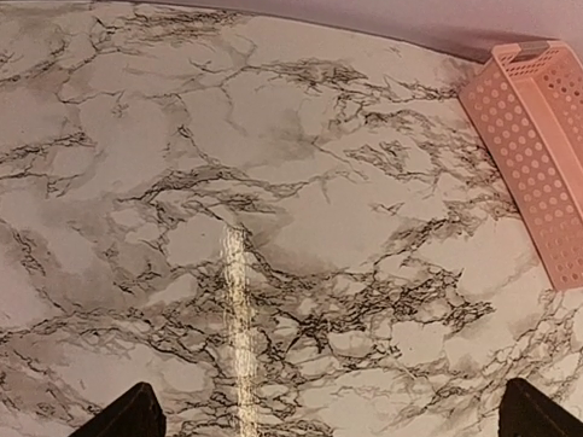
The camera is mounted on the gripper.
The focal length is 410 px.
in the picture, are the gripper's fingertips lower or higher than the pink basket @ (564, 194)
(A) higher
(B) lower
(B) lower
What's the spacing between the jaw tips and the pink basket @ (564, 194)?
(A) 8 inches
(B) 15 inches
(B) 15 inches
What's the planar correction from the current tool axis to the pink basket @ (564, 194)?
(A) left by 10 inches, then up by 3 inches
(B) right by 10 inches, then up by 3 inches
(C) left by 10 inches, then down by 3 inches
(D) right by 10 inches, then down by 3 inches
(D) right by 10 inches, then down by 3 inches
